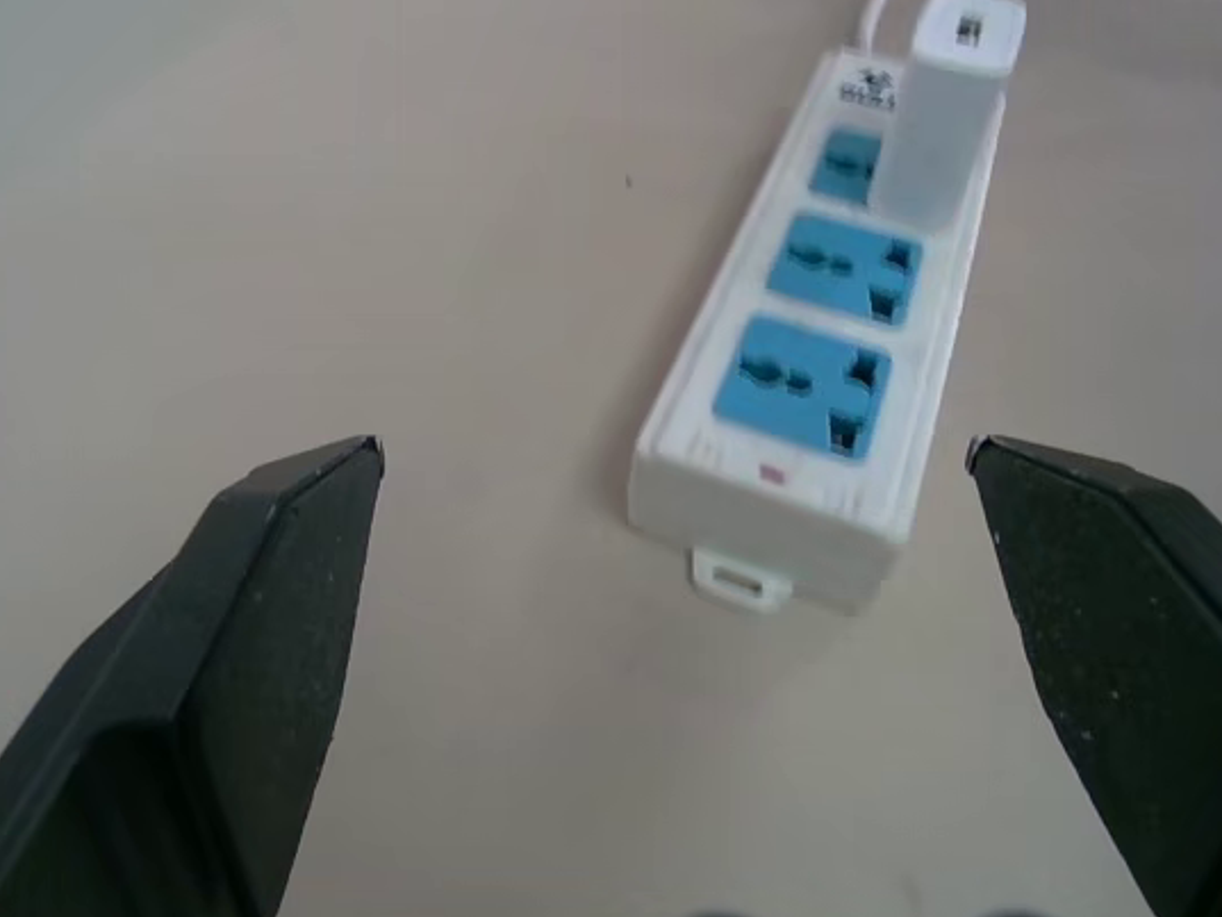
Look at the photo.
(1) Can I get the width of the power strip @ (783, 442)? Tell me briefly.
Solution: 56 mm wide.
